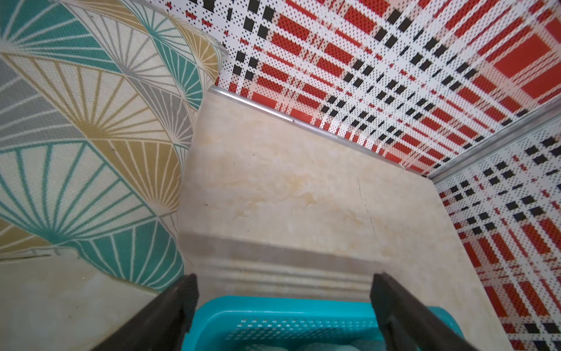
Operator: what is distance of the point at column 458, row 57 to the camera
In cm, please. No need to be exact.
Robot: 45
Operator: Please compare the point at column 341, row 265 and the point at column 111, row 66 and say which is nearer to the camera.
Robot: point at column 111, row 66
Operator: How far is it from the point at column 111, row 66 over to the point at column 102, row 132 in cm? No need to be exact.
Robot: 7
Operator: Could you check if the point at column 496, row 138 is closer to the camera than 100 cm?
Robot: Yes
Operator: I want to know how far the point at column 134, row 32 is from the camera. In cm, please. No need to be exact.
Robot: 23
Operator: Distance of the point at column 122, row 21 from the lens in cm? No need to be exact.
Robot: 22
